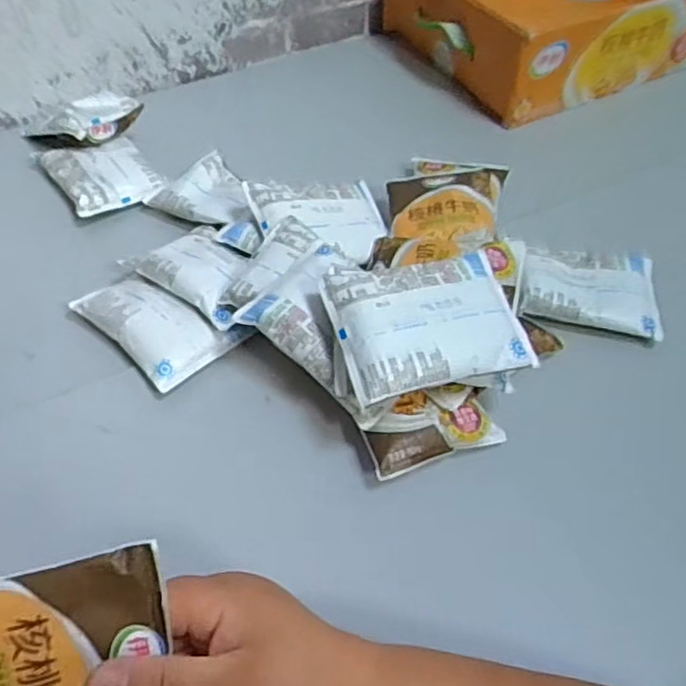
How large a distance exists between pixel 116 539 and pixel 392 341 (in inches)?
8.74

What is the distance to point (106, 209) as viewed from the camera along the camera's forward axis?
627 mm

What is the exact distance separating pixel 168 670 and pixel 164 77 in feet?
2.282

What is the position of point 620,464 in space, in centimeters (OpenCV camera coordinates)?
(14.8, 6.5, 35.3)

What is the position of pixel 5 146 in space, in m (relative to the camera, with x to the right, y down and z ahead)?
(-0.364, -0.211, 0.714)

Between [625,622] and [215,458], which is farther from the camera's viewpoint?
[215,458]

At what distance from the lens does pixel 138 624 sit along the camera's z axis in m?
0.289

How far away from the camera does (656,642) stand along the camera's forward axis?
0.352 m

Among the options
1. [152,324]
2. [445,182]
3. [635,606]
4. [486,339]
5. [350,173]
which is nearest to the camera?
[635,606]

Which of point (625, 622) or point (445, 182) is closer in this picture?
point (625, 622)

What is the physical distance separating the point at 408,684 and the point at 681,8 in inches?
29.92

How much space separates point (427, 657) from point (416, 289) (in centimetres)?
23.0

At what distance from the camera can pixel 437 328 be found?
1.439ft

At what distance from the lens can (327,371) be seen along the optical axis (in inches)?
17.84

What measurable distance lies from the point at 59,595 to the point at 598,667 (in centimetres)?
32.2

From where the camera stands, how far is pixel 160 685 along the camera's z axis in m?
0.274

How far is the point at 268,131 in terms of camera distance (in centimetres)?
75.6

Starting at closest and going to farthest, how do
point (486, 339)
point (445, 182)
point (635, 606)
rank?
point (635, 606), point (486, 339), point (445, 182)

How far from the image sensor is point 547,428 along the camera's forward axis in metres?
0.438

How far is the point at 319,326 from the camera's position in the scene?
464 mm

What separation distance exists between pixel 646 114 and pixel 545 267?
19.62 inches

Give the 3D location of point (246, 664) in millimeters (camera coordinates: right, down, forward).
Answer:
(-41, 137, 283)

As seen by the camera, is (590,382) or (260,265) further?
(260,265)
